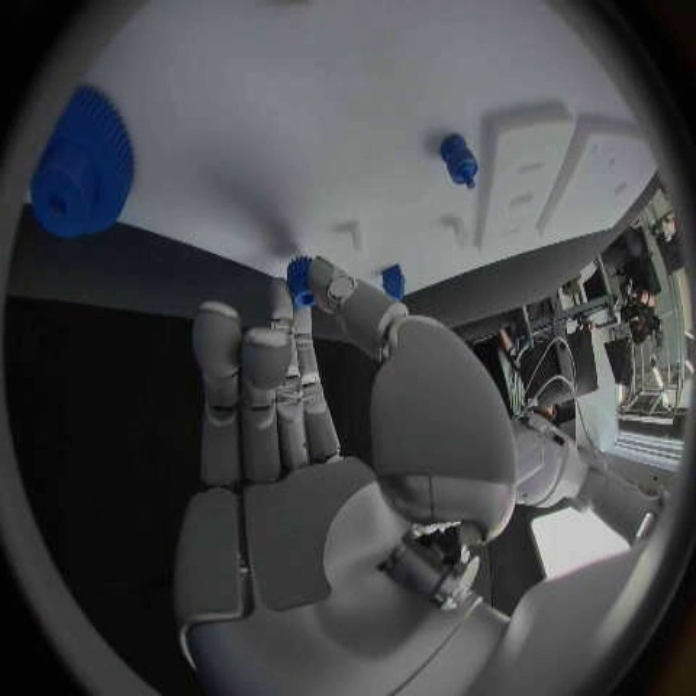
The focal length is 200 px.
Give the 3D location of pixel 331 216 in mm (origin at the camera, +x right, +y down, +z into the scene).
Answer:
(-7, -63, 107)

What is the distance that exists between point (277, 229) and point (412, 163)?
8.1 cm

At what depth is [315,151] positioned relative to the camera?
0.068 metres

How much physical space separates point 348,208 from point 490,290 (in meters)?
0.334

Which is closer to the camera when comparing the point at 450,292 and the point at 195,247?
the point at 195,247

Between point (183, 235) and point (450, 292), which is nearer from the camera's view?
point (183, 235)

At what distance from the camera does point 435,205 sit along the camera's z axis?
0.341ft

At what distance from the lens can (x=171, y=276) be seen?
0.121 metres

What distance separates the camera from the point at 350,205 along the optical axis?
0.100 meters

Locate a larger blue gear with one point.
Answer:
[81, 164]

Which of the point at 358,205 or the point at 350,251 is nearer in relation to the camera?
the point at 358,205

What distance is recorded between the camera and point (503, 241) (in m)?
0.137

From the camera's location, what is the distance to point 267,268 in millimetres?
141

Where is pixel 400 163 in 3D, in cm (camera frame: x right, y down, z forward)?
(2.9, -7.2, 7.7)

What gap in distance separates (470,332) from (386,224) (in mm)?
1377

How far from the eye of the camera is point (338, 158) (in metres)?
0.073

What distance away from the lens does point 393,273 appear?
168 mm
